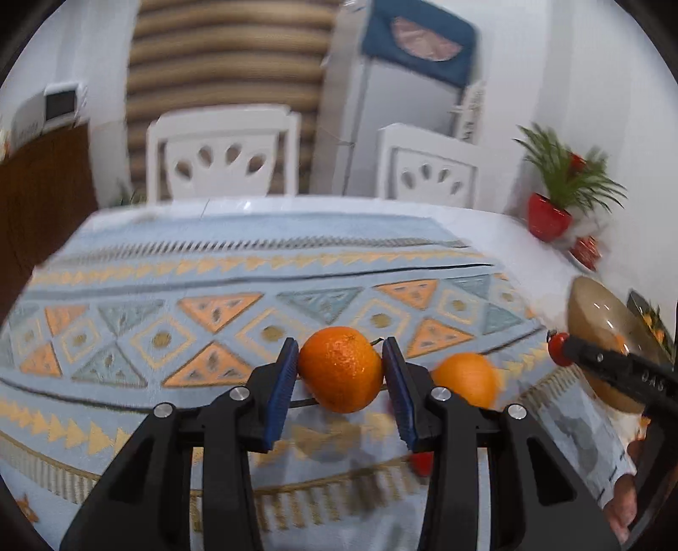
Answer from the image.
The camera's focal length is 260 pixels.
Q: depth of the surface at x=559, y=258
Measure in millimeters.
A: 534 millimeters
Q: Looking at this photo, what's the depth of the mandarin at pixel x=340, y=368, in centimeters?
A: 10.8 centimeters
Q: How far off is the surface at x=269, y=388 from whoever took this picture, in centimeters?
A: 8.3 centimeters
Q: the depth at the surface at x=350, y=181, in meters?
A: 1.099 meters
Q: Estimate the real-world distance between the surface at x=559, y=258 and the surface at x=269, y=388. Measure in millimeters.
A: 783 millimeters
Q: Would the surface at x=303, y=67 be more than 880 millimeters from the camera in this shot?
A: yes
